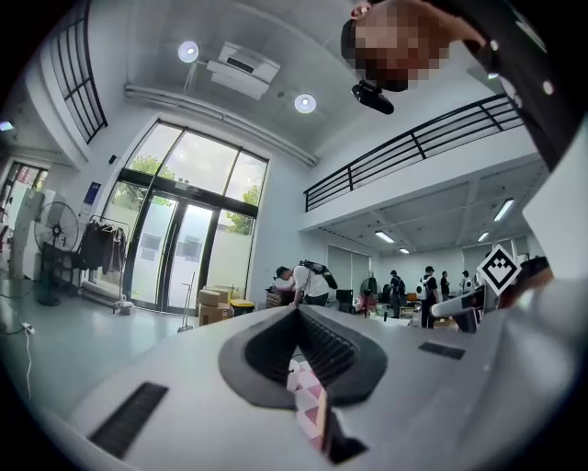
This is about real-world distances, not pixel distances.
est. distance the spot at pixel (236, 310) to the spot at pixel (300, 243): 2.34m
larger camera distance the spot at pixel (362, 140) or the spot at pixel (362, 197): the spot at pixel (362, 140)
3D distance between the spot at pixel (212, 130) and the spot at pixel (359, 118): 3.89m
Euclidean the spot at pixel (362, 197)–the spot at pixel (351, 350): 2.69m
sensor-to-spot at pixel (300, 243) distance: 3.83m
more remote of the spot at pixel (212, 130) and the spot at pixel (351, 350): the spot at pixel (212, 130)
